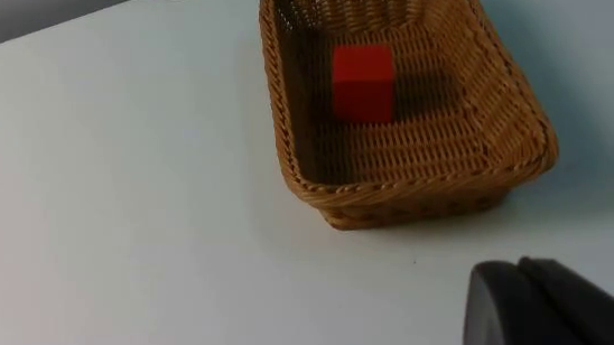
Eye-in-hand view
Question: How wide is the cube, so I know how far to open the claw, in cm? Just the number.
Answer: 5.2

Question: Roughly how far is the basket located at x=412, y=184 from the cube located at x=362, y=83 in the actual scene, in cm? Just the number.
Answer: 12.4

Question: From the camera, how far is the basket, in cm? Just the number.
Answer: 48.4

